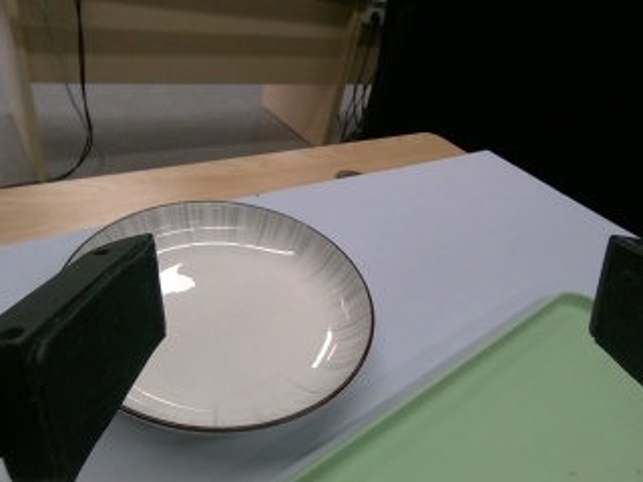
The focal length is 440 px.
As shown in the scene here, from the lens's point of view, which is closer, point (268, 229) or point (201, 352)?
point (201, 352)

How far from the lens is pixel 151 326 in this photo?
84 mm

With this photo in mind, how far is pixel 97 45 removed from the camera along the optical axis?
127.9 centimetres

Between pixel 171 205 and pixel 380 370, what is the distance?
181 mm

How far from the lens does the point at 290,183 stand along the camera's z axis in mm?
475

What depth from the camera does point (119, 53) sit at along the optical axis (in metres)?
1.328

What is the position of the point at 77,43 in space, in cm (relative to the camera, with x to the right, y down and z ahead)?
(-70.0, -56.9, 125.1)

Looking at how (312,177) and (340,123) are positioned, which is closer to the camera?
(312,177)

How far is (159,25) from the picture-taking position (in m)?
1.337

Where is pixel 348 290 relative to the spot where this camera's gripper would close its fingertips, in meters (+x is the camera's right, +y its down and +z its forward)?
(0.005, 0.026, 0.177)

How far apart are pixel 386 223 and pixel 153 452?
275 mm

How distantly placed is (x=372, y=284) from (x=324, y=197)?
0.118m

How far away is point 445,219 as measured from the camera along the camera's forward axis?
444mm

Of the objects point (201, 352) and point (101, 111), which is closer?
point (201, 352)

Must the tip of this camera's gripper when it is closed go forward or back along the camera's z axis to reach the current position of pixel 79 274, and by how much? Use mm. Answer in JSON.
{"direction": "back", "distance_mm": 41}

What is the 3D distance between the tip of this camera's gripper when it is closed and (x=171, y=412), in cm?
15.9

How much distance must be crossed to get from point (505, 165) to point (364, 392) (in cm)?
46.4

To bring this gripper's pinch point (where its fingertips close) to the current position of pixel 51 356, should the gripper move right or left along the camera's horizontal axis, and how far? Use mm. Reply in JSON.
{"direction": "left", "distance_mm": 47}

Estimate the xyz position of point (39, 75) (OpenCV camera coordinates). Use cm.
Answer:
(-81.0, -47.7, 125.3)

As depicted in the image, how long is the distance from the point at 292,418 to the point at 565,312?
10.56 inches

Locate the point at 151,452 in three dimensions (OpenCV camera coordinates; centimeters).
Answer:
(-8.0, 10.0, 20.5)

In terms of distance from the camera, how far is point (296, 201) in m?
0.402

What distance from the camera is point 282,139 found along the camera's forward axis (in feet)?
6.668

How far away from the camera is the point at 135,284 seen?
0.078 m

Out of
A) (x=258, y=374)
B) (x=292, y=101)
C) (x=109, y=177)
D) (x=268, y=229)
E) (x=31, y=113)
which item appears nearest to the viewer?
(x=258, y=374)

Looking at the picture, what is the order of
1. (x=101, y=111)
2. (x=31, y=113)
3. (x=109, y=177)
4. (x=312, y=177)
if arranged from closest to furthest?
(x=109, y=177) < (x=312, y=177) < (x=31, y=113) < (x=101, y=111)

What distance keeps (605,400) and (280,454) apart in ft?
0.735
